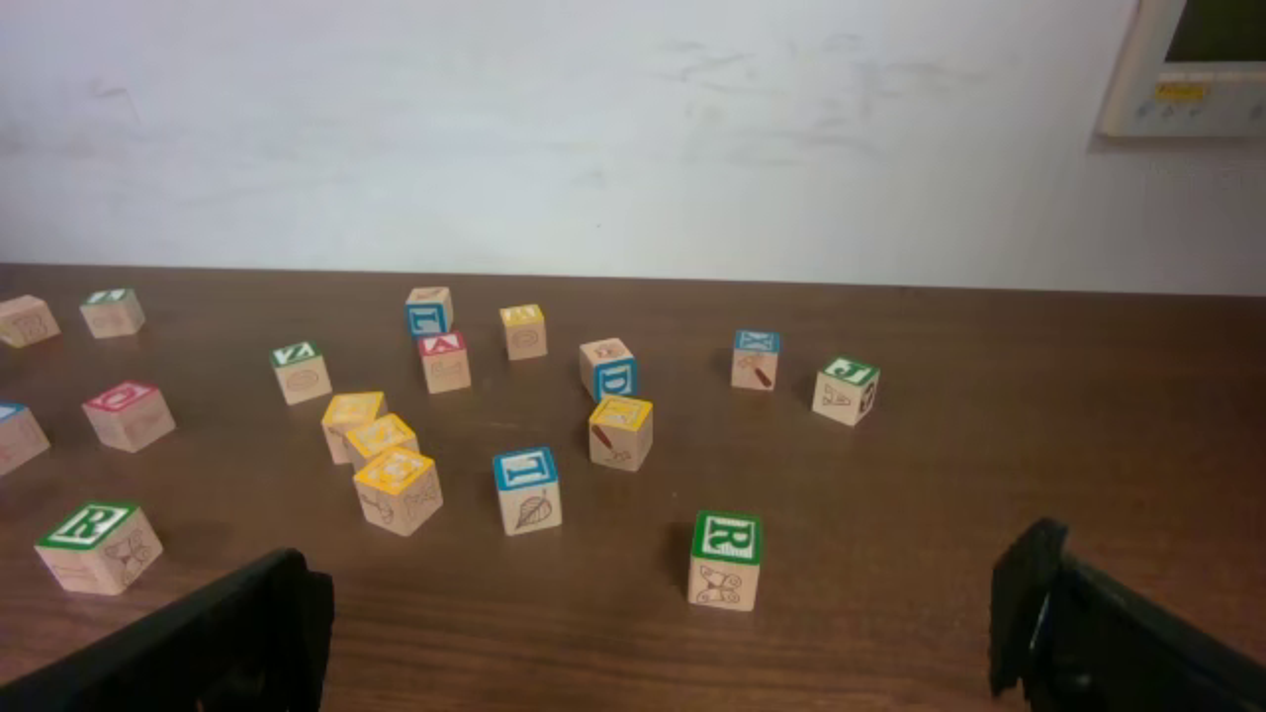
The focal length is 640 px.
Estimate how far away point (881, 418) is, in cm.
43.2
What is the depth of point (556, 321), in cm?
56.2
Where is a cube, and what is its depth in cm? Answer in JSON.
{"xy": [129, 416], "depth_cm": 39.6}
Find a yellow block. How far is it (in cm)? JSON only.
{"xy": [622, 412], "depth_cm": 38.1}
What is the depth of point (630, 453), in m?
0.38
